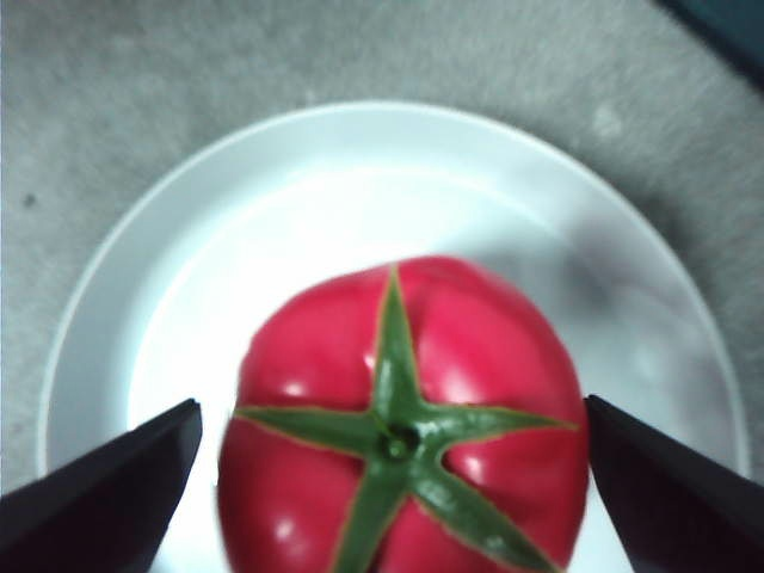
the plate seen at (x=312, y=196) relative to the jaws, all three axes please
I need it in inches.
It's 1.0 inches left, 1.5 inches up and 2.2 inches forward.
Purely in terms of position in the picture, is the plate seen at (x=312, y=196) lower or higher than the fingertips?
In the picture, the plate seen at (x=312, y=196) appears higher than the fingertips.
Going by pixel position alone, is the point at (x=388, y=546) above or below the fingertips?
The point at (x=388, y=546) appears below the fingertips in the picture.
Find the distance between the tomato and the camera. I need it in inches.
Estimated at 3.5 inches.
